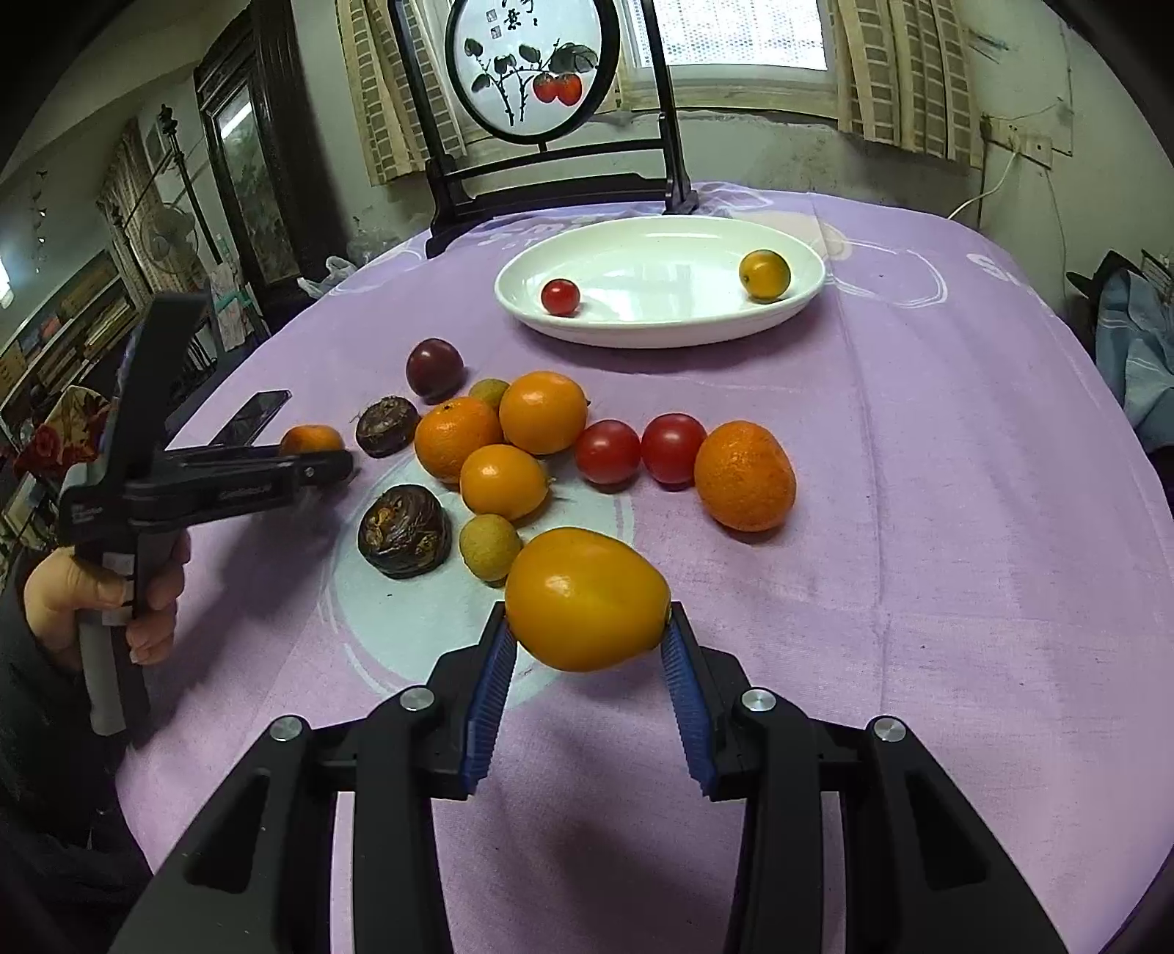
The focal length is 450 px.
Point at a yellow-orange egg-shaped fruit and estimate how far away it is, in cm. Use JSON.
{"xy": [587, 598], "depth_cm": 10.1}
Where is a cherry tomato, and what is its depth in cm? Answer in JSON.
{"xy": [561, 297], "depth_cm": 29.8}
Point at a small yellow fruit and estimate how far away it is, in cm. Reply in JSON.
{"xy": [765, 275], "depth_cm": 27.0}
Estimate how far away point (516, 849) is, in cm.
11.2
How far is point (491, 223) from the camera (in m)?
0.583
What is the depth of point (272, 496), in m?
0.163
